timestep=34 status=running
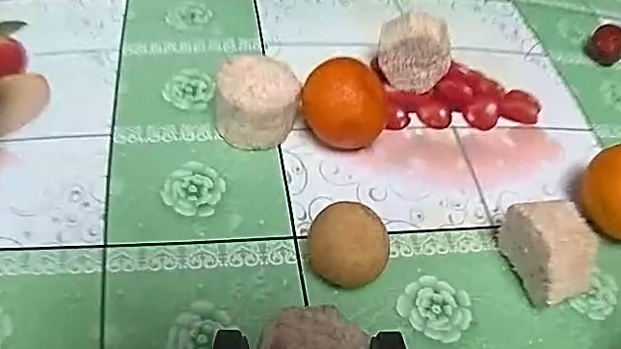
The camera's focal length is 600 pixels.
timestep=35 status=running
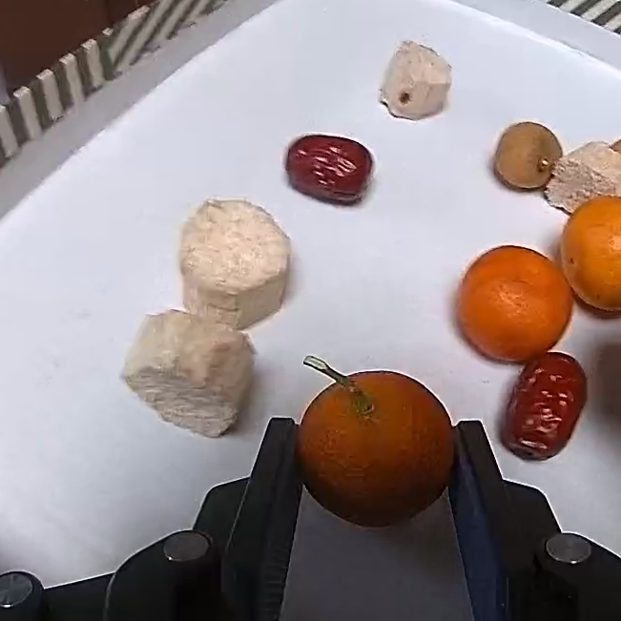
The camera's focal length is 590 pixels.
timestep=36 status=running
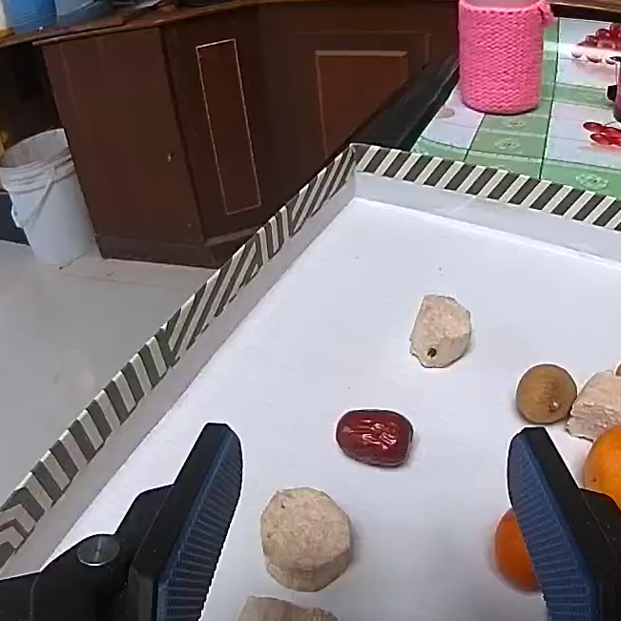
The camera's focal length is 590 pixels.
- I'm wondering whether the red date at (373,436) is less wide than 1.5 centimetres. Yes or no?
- no
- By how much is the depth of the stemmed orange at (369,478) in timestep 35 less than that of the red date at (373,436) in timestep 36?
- 10.5 centimetres
